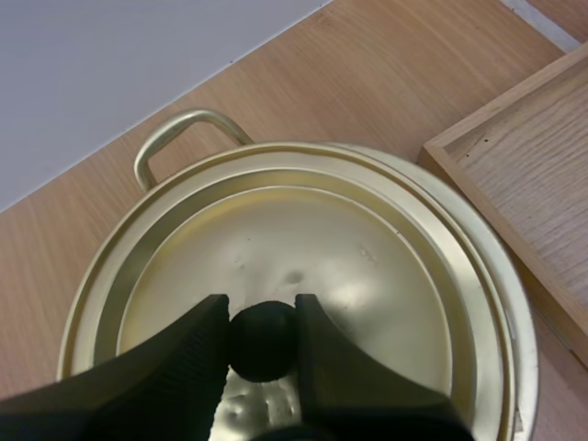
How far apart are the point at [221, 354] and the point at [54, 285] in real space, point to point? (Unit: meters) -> 0.198
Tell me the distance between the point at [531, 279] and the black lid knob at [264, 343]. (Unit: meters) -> 0.146
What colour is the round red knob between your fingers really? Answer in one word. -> Black
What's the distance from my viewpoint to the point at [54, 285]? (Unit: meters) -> 0.246
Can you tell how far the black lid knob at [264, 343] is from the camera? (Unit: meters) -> 0.113
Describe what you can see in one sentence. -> My dark gripper fingers are around the knob of a shiny gold-coloured lid on a pot with a looped handle, which sits on a wood-grain surface beside a wooden tray or box.
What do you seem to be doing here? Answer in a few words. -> Lifting or placing a pot lid
